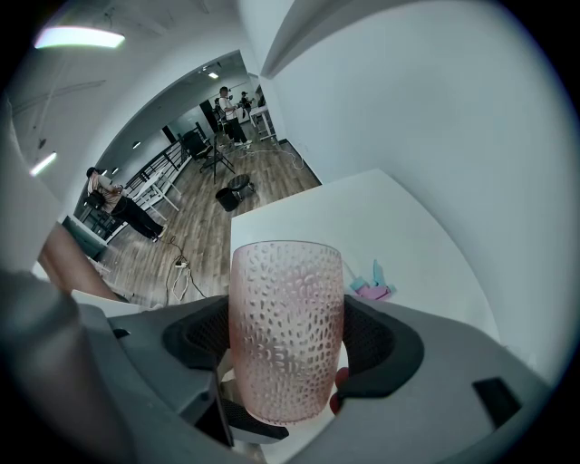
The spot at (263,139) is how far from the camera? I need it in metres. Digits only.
3.36
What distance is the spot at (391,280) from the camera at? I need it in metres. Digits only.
0.25
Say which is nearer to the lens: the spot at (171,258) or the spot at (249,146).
spot at (171,258)
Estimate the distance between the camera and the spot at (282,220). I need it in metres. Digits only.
0.42
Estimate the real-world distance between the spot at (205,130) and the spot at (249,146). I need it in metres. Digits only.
2.38
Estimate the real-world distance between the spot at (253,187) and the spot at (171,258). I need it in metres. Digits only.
1.59
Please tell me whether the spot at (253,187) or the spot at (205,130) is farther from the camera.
spot at (205,130)
